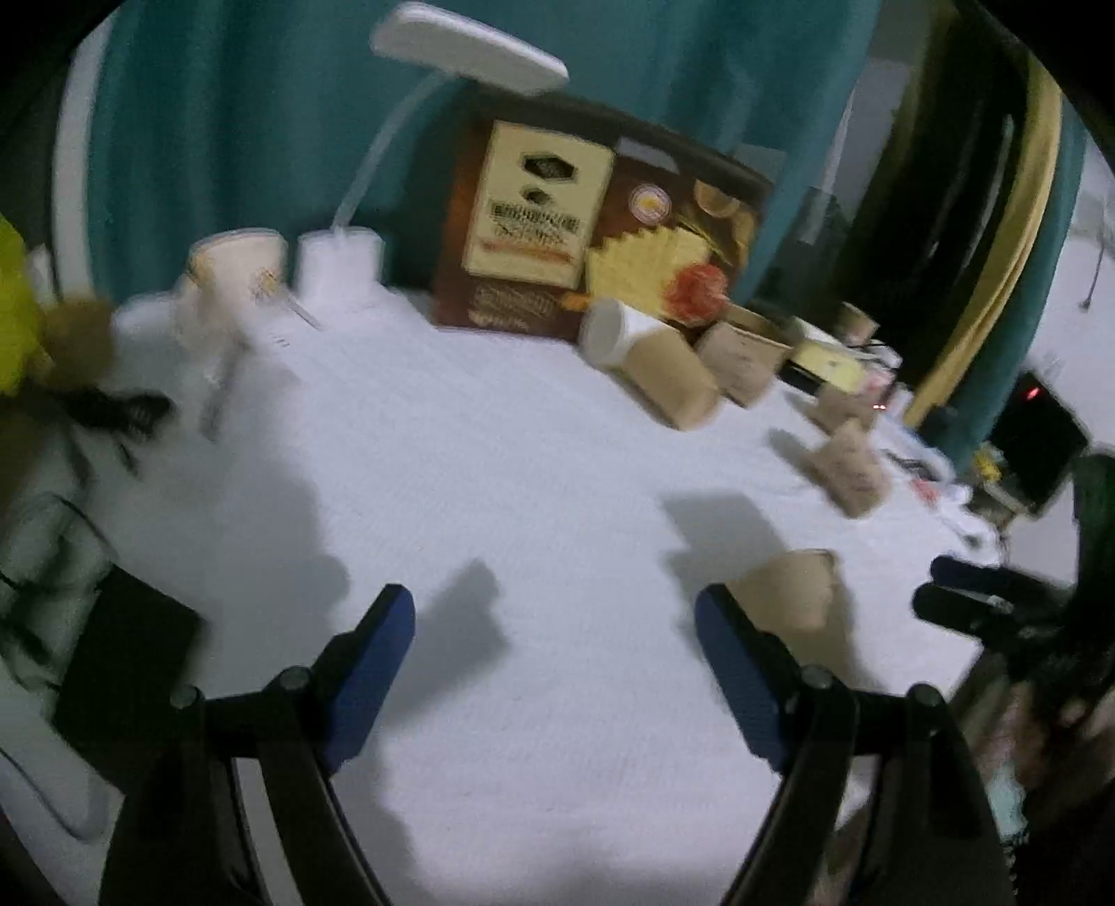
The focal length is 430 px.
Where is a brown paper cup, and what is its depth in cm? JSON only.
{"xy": [660, 363], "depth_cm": 37.0}
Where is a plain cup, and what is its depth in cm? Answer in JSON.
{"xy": [613, 325], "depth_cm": 39.3}
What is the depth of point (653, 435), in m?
0.364
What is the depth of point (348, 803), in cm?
12.0
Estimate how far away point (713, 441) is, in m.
0.384
